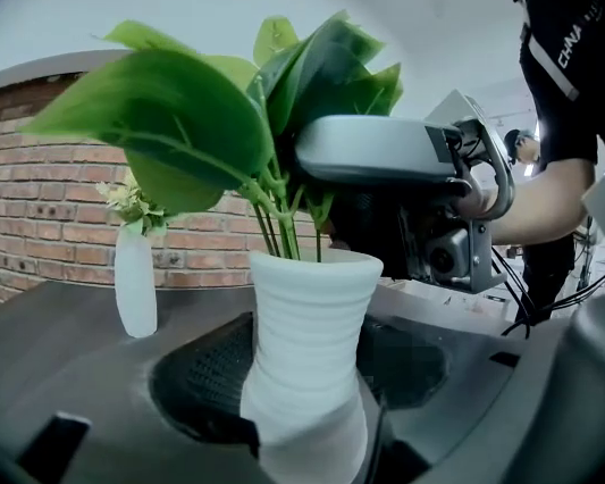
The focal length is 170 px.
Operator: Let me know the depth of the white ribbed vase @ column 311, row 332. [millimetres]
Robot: 49
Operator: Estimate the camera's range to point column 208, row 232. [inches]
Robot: 19.5
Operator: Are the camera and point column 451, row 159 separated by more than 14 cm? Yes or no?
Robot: no
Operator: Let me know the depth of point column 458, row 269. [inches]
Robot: 4.1
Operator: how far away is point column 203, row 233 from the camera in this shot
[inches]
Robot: 19.2
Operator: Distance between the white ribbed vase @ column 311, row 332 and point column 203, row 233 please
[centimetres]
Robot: 54.0
